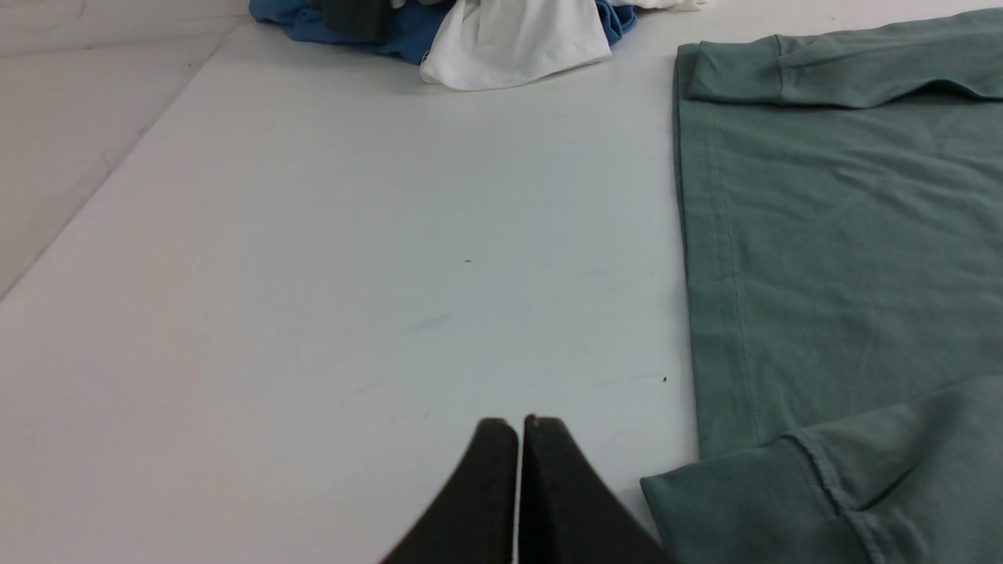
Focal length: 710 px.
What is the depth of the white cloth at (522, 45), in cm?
54.5
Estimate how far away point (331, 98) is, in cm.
56.5
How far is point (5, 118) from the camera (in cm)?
61.8
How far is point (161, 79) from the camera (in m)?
0.65
